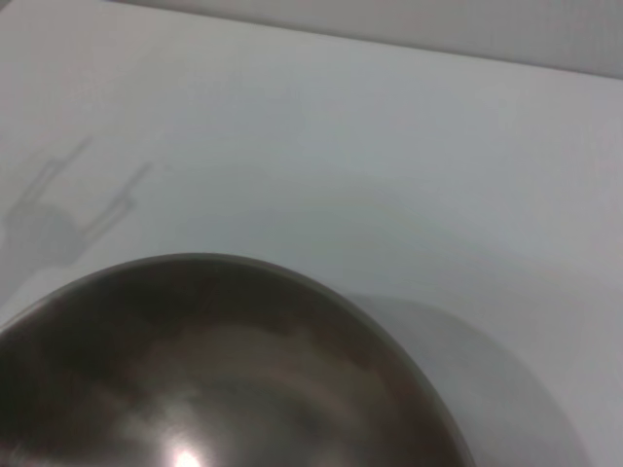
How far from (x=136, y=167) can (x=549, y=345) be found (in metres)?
0.271

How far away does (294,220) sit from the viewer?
1.098 feet

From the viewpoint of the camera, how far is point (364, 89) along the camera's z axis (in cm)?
37.8

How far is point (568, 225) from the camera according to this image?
0.295 metres

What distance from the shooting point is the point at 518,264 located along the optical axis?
29.0cm

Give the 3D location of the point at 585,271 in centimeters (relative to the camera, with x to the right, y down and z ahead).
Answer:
(12.6, 1.7, 28.0)

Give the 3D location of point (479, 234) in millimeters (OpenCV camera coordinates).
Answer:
(82, 0, 302)

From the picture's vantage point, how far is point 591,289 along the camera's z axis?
275mm

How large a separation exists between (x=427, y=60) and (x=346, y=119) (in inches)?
2.62

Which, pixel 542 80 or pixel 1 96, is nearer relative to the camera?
pixel 542 80

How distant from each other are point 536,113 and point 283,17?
0.194 metres

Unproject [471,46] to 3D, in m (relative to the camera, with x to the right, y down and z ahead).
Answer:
(0.095, -0.117, 0.369)

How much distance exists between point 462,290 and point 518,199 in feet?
0.196

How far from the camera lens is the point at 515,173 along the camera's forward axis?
1.041 ft

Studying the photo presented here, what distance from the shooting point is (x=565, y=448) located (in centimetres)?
24.3

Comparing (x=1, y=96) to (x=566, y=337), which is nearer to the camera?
(x=566, y=337)

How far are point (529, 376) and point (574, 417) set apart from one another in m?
0.024

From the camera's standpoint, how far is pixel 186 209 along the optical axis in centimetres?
35.9

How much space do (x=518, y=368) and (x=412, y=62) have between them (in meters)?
0.209

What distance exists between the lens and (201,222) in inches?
13.82

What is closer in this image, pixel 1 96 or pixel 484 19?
pixel 484 19
